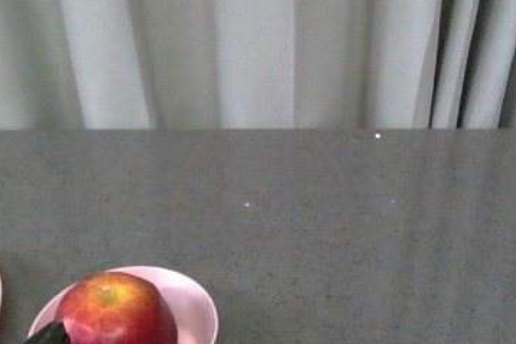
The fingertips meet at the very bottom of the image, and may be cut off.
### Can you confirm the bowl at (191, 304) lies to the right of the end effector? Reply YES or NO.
NO.

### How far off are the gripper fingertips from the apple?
26 centimetres.

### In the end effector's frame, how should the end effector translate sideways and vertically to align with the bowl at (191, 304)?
6 centimetres left / 19 centimetres down.

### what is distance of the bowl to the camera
40 centimetres.

